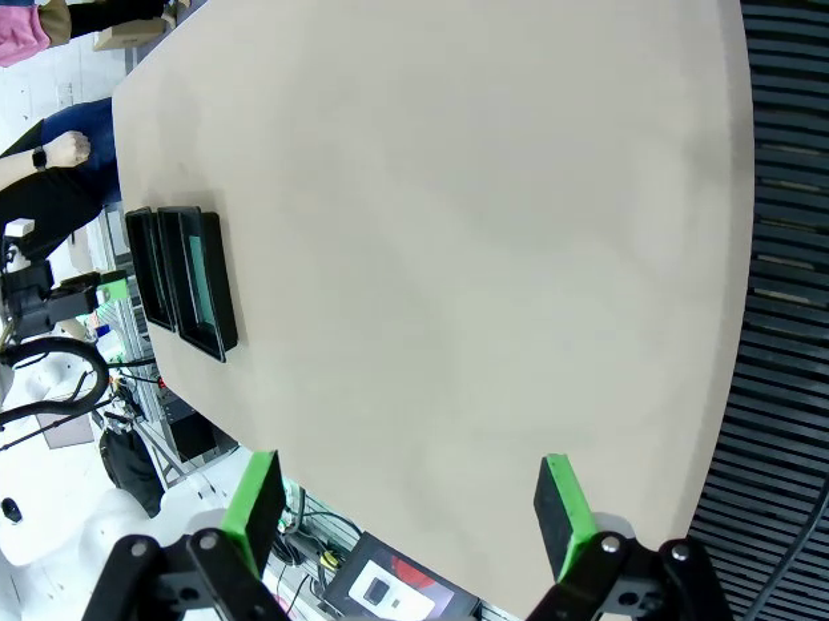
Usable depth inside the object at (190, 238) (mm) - 25 mm
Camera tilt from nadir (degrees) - 45°
